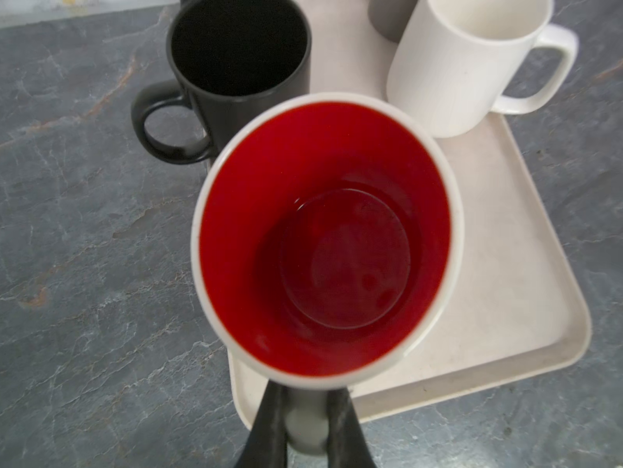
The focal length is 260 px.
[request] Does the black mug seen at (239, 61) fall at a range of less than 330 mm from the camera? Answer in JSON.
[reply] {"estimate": true}
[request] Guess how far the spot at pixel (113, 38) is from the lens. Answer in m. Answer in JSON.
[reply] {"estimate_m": 0.264}
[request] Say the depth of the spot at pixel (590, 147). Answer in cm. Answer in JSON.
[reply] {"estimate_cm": 25.5}
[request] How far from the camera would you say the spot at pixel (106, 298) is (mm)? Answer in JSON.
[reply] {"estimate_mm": 202}
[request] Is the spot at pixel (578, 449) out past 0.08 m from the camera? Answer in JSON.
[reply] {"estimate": true}
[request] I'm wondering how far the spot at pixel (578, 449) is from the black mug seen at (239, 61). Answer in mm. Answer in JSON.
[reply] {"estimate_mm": 356}
